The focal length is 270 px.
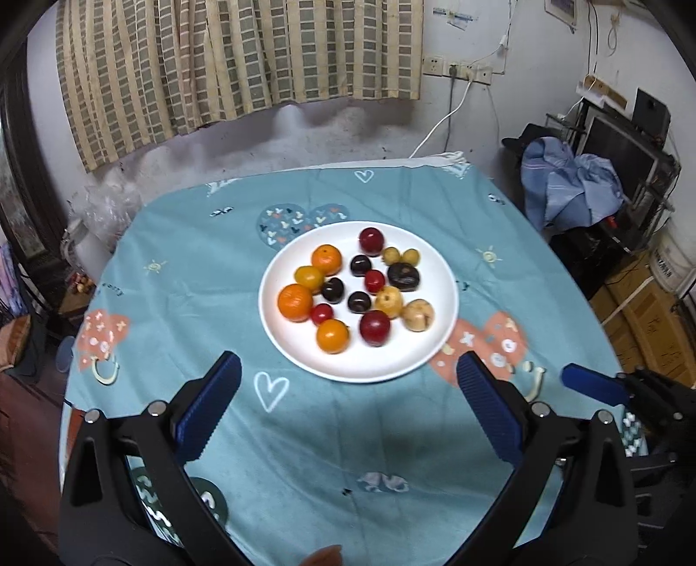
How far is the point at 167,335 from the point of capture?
319mm

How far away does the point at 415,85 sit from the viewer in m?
0.74

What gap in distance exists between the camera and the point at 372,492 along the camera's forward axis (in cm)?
20.5

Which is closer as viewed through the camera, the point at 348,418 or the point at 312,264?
the point at 348,418

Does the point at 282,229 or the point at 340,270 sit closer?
the point at 340,270

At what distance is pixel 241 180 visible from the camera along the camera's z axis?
1.936 feet

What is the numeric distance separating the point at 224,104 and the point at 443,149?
0.91 metres

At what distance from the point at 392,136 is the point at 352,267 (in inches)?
35.23

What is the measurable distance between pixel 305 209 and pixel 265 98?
56.6cm

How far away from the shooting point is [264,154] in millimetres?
996

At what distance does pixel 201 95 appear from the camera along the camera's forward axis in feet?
2.07

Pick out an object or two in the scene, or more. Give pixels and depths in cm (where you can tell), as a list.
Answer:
- white plate (374, 366): 29.3 cm
- teal patterned tablecloth (305, 436): 24.7 cm
- checked curtain (239, 57)

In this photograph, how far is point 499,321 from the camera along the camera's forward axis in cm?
31.8

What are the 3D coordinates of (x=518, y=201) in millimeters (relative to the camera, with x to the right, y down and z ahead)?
(1056, -463, 1361)

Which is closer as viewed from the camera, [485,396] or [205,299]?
[485,396]

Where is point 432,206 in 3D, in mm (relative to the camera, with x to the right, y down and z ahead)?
(164, -135, 486)

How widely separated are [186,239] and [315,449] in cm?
43.6

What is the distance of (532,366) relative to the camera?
0.894ft
